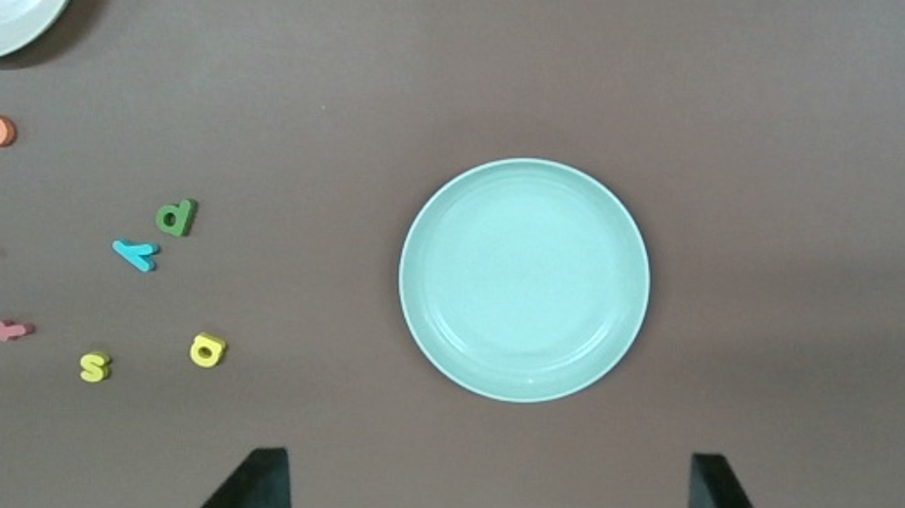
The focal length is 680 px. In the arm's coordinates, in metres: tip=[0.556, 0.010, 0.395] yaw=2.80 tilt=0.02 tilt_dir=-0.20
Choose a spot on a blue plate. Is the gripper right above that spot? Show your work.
Blue plate: at (526, 262)
Going straight down, the gripper lands at: (530, 237)
Offset right in the image ≈ -0.004 m
Offset up in the image ≈ -0.022 m
Image right, in the arm's axes = (cos(yaw), sin(yaw)) = (cos(2.80), sin(2.80)) = (-0.942, 0.335)
Image up, in the arm's axes = (-sin(yaw), cos(yaw)) = (-0.335, -0.942)
Move = offset right × image right + offset up × image up = -0.004 × (-0.942, 0.335) + (-0.022) × (-0.335, -0.942) = (0.011, 0.019) m
New position = tip + move = (0.556, 0.010) + (0.011, 0.019) = (0.567, 0.029) m
Distance to move = √(0.011² + 0.019²) = 0.022 m
Lined up (within 0.02 m)? 0.022 ≥ 0.02, so no
